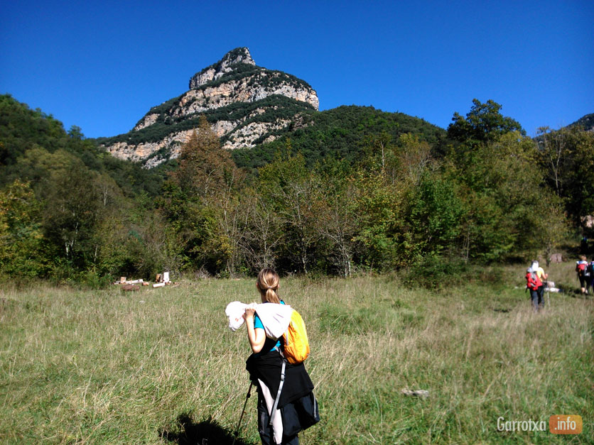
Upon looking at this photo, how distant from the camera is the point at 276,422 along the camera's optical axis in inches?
83.9

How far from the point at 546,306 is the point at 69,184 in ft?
61.0

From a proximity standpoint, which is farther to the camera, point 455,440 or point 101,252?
point 101,252

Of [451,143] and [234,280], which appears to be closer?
[234,280]

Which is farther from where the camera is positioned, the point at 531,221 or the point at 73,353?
the point at 531,221

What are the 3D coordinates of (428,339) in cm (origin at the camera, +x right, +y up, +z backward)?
(215, -192, -512)

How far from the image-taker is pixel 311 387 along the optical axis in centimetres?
224

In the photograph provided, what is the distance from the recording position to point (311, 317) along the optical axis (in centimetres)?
675

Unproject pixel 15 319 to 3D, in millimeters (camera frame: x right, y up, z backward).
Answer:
(-6295, -2165, -7012)

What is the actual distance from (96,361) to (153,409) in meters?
1.77

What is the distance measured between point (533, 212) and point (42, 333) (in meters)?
20.1

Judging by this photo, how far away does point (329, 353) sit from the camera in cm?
459

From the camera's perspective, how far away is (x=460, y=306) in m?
8.21

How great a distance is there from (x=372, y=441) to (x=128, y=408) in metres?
2.50

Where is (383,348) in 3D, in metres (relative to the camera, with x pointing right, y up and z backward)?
(1.30, -1.91, -4.71)

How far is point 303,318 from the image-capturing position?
6703 mm

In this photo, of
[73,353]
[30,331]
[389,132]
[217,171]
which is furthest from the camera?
[389,132]

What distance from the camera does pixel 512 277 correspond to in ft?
40.5

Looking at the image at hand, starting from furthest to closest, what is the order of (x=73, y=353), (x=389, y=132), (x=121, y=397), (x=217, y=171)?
(x=389, y=132) > (x=217, y=171) > (x=73, y=353) > (x=121, y=397)

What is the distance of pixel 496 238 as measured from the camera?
14.3 meters

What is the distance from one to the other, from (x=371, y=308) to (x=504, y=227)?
440 inches

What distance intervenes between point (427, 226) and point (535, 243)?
7063 mm

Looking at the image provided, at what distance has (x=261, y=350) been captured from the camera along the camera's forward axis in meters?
2.22
